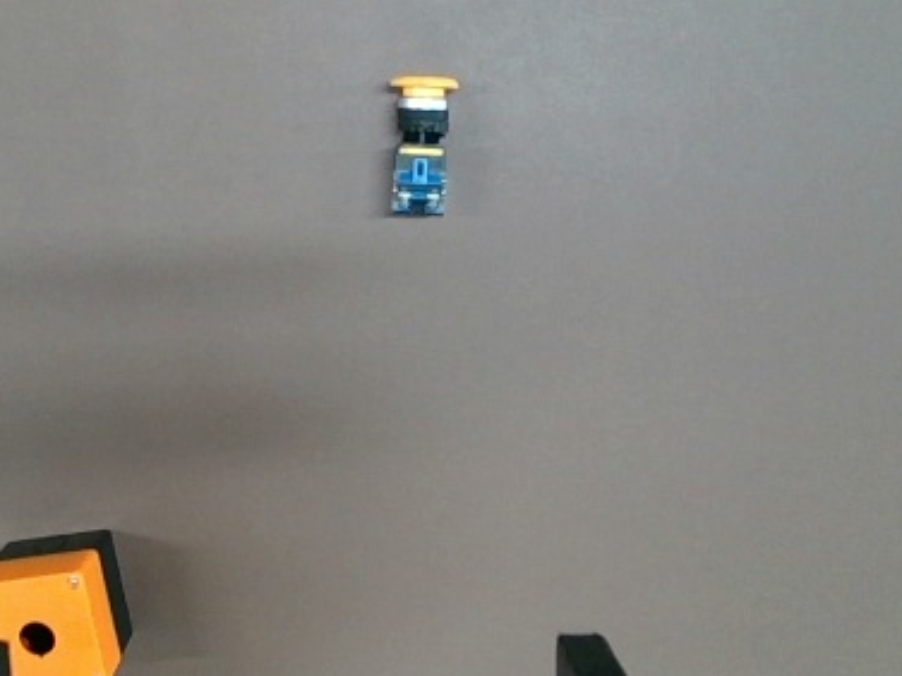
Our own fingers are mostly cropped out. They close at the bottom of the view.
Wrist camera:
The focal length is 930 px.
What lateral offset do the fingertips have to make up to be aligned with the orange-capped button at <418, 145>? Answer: The TCP must translate sideways to align with the orange-capped button at <418, 145>, by 5.4 cm to the right.
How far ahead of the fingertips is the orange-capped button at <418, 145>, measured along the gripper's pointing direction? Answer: The gripper's remaining advance to be level with the orange-capped button at <418, 145> is 36.5 cm.
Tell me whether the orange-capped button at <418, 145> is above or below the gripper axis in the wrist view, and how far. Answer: The vertical component of the orange-capped button at <418, 145>'s offset from the gripper axis, in the wrist image, is 11.4 cm up.
